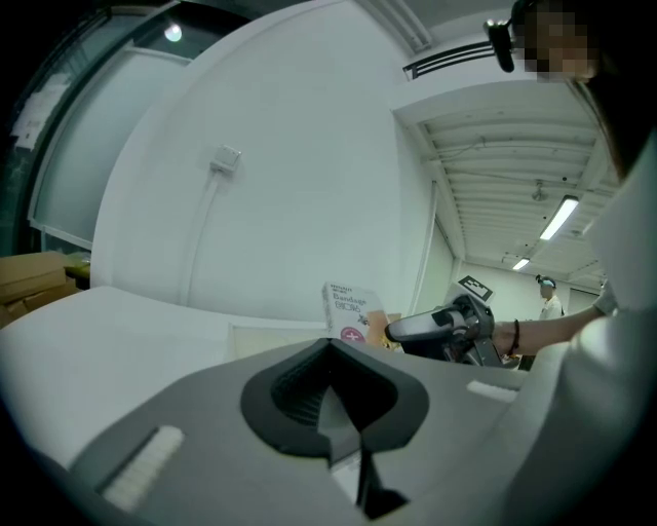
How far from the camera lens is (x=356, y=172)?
31.67 inches

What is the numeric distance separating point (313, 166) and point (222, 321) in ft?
2.316

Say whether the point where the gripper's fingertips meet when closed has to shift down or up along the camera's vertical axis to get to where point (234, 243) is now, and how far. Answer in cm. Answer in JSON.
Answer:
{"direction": "up", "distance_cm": 11.9}

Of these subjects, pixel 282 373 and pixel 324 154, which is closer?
pixel 282 373

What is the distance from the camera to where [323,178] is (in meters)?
0.681

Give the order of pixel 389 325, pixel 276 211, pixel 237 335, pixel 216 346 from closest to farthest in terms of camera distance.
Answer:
pixel 389 325
pixel 237 335
pixel 216 346
pixel 276 211

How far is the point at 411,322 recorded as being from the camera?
17.1 cm

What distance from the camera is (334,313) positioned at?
0.170m

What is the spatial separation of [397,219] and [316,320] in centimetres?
96.0

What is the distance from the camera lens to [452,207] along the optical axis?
2.050 meters

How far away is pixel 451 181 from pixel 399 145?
54.71 inches

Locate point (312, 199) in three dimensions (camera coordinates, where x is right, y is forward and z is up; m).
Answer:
(-0.069, 0.664, 0.280)

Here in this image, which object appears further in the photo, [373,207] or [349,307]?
[373,207]

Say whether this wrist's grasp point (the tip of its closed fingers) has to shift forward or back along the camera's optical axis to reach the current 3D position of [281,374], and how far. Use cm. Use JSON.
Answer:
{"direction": "back", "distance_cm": 4.7}

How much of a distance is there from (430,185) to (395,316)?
166.1 cm

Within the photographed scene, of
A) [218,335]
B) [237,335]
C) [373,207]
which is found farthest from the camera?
[373,207]

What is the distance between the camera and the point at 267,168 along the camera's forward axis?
0.524 metres

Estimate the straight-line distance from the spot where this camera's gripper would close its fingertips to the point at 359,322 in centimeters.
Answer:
7.4

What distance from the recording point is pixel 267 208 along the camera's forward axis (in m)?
0.553

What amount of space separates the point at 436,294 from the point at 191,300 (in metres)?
3.826

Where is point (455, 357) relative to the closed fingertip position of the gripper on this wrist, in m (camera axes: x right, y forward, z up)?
(0.174, 0.054, -0.082)

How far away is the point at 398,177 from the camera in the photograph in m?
1.098

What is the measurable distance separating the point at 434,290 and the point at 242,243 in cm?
340.2

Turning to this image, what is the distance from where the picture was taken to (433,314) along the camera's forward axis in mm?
172

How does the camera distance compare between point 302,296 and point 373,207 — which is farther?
point 373,207

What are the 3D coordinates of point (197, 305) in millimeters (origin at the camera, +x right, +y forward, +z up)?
(-459, 442, -153)

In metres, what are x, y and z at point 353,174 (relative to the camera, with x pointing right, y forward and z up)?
(0.143, 0.790, 0.493)
